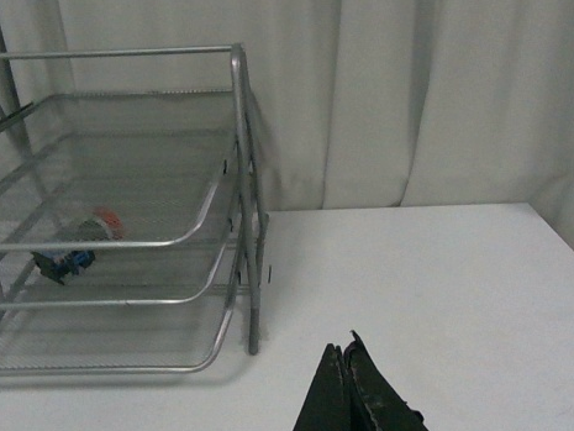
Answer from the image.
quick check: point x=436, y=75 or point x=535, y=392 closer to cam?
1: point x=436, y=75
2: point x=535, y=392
2
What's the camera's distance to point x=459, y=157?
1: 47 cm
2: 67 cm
2
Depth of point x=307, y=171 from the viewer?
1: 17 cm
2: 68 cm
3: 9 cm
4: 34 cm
2
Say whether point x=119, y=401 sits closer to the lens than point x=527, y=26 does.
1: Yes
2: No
1
